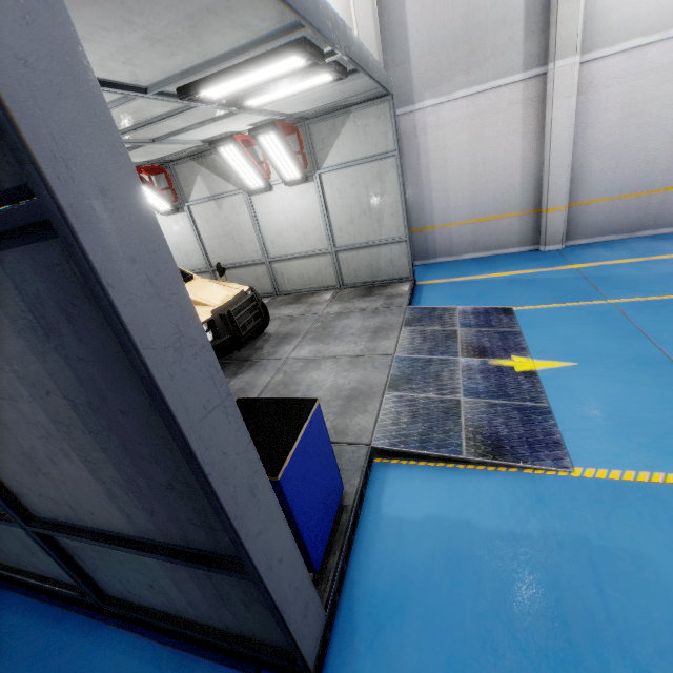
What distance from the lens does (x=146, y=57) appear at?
114 inches

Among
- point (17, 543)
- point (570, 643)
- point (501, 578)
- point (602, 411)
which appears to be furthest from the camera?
point (602, 411)

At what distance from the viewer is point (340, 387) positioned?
504cm

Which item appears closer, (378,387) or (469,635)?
(469,635)

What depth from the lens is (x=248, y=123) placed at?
6672 millimetres

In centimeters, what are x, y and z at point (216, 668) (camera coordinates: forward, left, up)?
(250, 90, -247)

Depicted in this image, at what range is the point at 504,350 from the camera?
17.3 feet

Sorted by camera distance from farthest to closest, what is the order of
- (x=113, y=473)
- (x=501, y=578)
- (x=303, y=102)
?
(x=303, y=102) → (x=501, y=578) → (x=113, y=473)

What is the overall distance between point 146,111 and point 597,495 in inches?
261

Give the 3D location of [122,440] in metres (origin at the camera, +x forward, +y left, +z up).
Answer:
(1.57, 1.00, -0.48)

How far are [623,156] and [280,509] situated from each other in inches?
414

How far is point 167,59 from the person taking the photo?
3020mm

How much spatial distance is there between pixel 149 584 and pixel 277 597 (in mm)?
1196

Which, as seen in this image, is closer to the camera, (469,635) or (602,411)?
(469,635)

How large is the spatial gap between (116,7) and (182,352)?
95.0 inches

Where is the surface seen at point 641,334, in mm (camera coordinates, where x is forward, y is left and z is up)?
(4938, -4482, 23)

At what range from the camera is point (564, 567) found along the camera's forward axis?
260 centimetres

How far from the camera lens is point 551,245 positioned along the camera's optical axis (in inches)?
351

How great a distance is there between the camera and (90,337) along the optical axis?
1.27 m

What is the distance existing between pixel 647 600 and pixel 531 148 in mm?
9124

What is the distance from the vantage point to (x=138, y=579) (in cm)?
246

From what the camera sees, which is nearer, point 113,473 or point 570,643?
point 113,473

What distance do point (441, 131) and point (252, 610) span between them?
1002 centimetres
